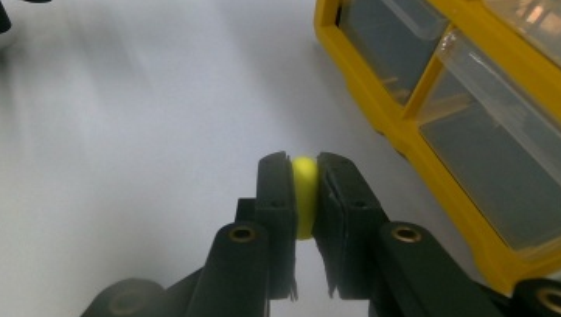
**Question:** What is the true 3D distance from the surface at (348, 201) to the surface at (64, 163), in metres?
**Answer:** 0.252 metres or so.

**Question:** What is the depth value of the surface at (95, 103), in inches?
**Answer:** 11.1 inches, roughly.

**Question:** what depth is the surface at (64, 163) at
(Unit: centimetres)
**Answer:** It's about 24.9 centimetres away.

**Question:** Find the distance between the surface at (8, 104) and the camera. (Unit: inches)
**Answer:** Roughly 10.9 inches.

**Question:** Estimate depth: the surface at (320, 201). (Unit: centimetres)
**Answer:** Around 8.2 centimetres.

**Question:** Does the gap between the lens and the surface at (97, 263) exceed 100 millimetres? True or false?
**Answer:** True.

